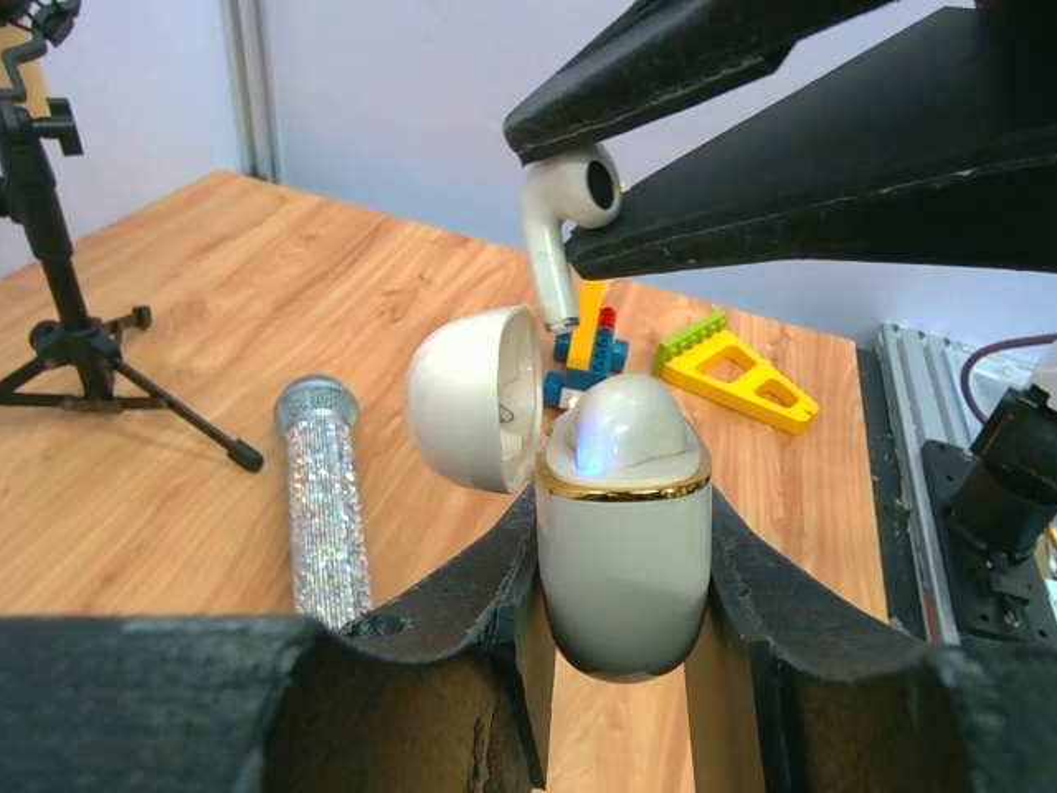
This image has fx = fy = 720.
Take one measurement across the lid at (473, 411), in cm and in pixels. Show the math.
Real span ≈ 2.2 cm
Edge pixels: (470, 488), (477, 314)
Span in pixels = √((477 - 470)² + (488 - 314)²) = 174 px
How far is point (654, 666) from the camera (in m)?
0.087
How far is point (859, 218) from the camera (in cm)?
8.9
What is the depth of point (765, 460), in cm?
56.8
